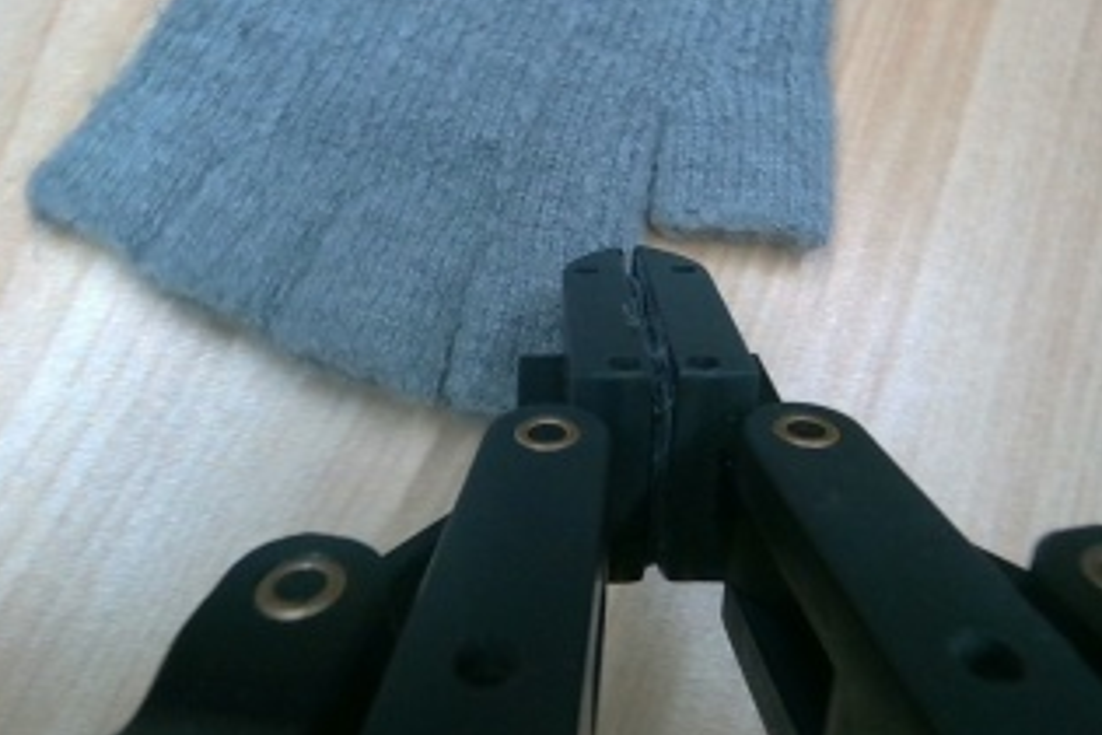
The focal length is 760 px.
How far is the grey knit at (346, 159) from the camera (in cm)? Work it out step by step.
Actual size ≈ 12.6 cm
Edge pixels: (50, 159), (830, 159)
Apparent size = 830 - 50 = 780 px
Distance = focal length · actual size / apparent size = 760 · 12.6 / 780 = 12.3 cm
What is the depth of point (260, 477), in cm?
10.7
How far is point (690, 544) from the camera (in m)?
0.083
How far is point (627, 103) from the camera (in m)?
0.130
